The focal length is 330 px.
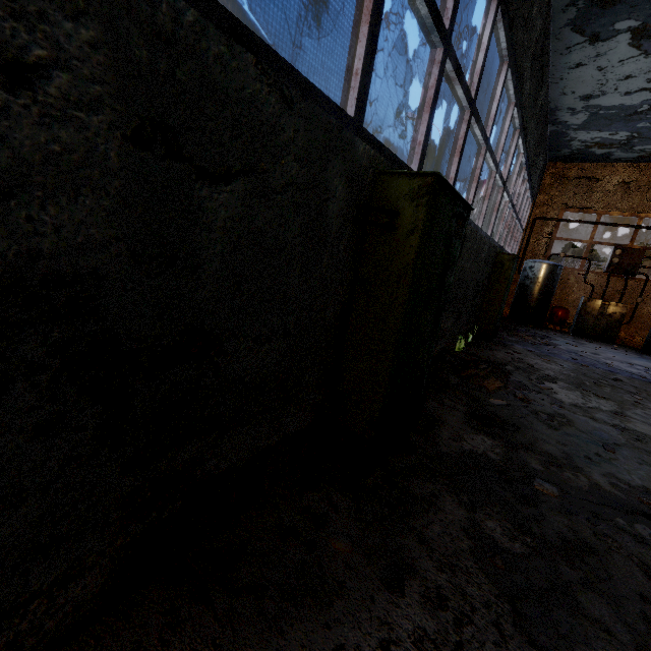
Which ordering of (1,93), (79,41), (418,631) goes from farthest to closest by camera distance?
(418,631), (79,41), (1,93)

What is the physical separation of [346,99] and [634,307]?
638 inches

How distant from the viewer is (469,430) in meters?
3.97

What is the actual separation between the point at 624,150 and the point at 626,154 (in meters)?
0.46

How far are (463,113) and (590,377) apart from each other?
260 inches

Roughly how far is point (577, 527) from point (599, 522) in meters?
0.27

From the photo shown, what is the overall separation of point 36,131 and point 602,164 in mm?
18108

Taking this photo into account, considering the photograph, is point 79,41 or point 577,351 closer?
point 79,41

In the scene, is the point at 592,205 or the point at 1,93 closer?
the point at 1,93

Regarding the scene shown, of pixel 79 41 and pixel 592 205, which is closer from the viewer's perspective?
pixel 79 41

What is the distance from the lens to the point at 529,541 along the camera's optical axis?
2.45 meters

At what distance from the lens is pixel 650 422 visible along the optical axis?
5.28 metres

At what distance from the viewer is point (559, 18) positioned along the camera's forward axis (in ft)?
21.0

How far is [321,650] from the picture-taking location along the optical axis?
157 cm

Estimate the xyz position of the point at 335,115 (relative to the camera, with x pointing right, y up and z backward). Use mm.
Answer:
(59, 1289, -1998)

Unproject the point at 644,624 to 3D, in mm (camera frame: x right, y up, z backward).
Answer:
(1936, -1813, -1977)

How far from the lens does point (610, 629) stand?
191 centimetres

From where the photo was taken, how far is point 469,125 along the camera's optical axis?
13.7 ft

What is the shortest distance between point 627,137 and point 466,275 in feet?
32.4

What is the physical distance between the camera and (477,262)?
698 cm

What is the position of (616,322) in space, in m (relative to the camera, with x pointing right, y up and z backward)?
(11.31, 0.10, -12.63)

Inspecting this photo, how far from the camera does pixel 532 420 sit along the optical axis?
4574mm

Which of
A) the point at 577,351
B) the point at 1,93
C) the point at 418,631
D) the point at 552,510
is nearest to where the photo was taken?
the point at 1,93
